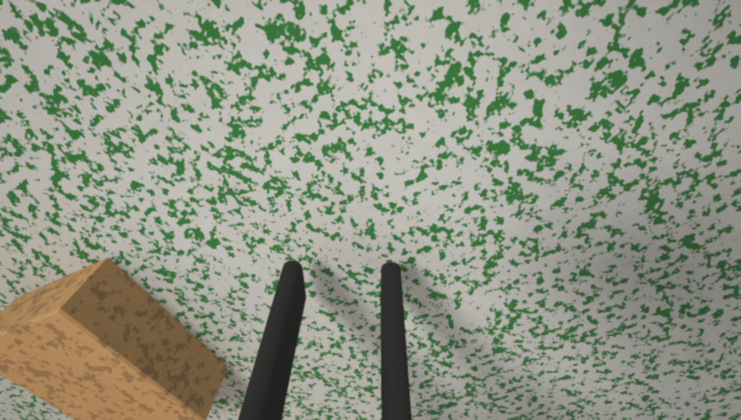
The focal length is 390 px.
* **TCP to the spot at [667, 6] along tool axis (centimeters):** 0.5
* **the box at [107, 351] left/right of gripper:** left
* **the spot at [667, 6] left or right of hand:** right
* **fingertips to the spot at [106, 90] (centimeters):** 8.6
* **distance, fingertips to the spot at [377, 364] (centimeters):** 5.9
